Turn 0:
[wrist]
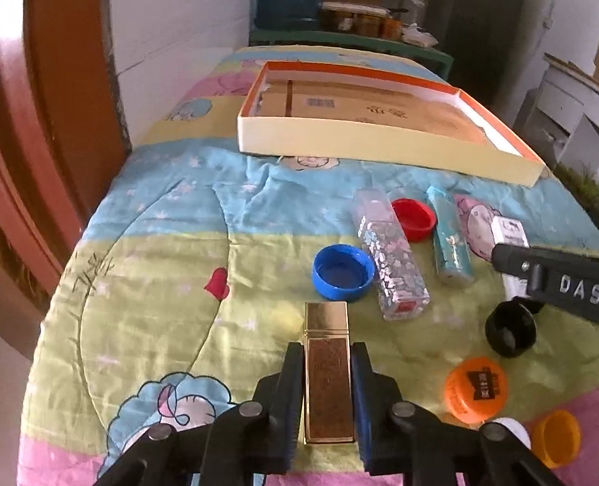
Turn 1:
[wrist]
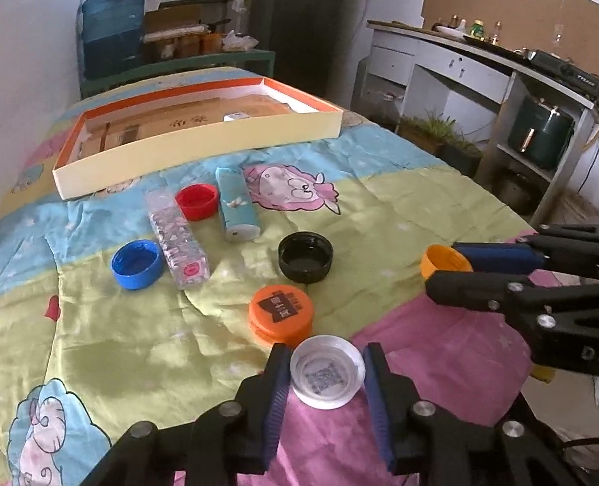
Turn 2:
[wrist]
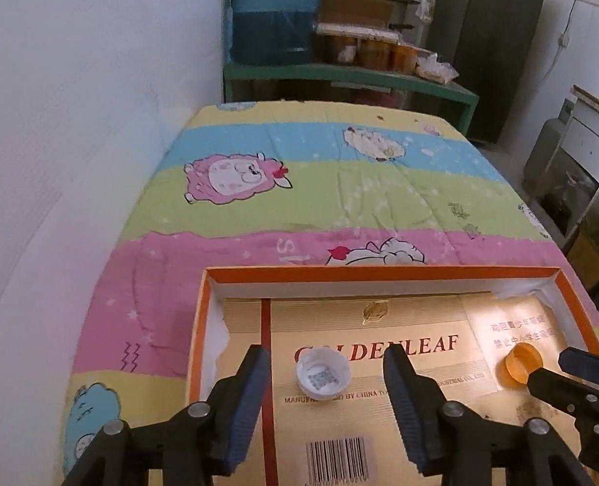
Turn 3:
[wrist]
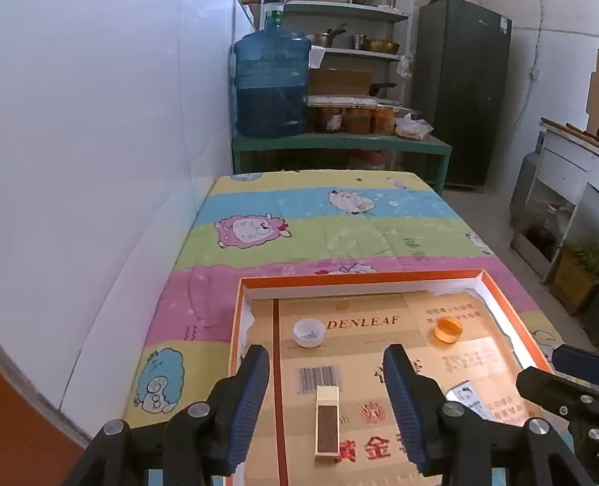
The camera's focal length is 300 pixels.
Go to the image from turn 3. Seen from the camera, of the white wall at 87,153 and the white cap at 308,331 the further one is the white cap.
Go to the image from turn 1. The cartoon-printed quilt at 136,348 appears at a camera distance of 12.1 cm.
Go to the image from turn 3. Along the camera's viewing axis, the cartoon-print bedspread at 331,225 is 48.1 cm out.
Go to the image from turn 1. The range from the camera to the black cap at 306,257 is 16.8 cm.
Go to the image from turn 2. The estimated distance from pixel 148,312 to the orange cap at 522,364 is 27.1 cm.
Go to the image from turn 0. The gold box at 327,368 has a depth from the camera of 10.0 cm.
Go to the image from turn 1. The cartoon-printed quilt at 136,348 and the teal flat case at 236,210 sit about 10.4 cm from each other.
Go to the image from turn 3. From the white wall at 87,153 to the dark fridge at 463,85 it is 218.5 cm.
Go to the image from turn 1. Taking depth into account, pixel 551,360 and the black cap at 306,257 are 13.2 cm apart.
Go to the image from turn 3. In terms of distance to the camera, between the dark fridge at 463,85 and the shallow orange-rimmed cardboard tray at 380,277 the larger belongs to the dark fridge.
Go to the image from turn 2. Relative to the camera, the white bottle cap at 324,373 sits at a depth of 15.6 cm.
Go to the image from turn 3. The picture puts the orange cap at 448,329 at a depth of 27.9 cm.
